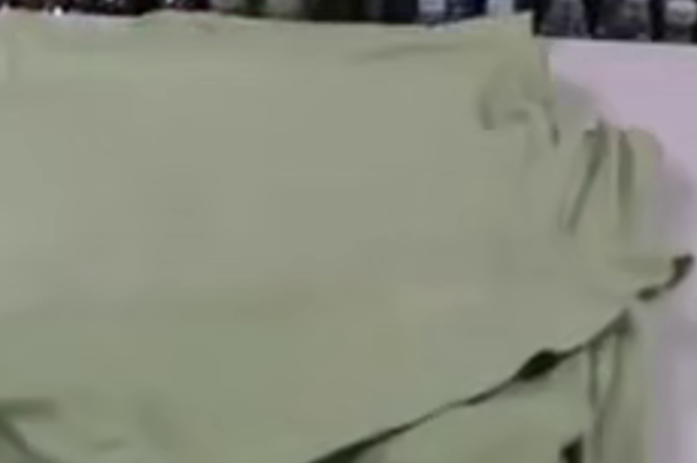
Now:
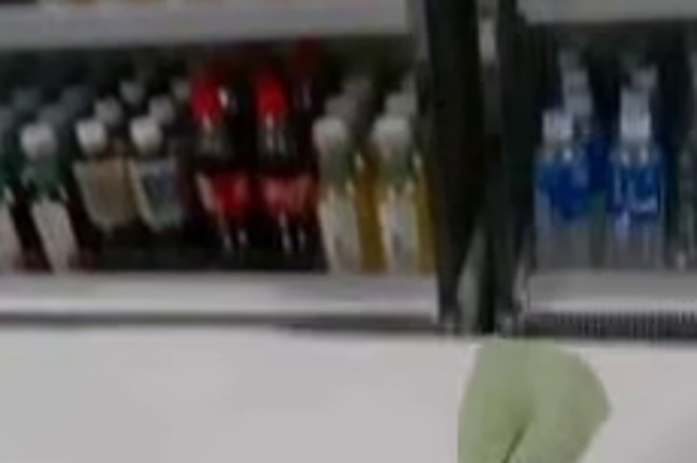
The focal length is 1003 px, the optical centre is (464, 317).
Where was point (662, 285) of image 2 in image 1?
hidden
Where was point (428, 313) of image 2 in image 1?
hidden
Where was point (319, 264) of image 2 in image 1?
hidden
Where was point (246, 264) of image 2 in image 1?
hidden
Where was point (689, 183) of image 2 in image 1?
hidden
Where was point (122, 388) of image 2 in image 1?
[64, 32]
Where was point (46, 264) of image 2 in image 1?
out of view
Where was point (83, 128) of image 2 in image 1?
out of view
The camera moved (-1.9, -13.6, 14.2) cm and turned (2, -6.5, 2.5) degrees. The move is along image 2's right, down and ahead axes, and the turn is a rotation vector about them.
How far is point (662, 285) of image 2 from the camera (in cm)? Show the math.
In image 1: hidden, so can't triangulate
Estimated depth ≈ 108.1 cm
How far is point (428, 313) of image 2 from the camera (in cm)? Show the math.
In image 1: hidden, so can't triangulate
Estimated depth ≈ 111.4 cm
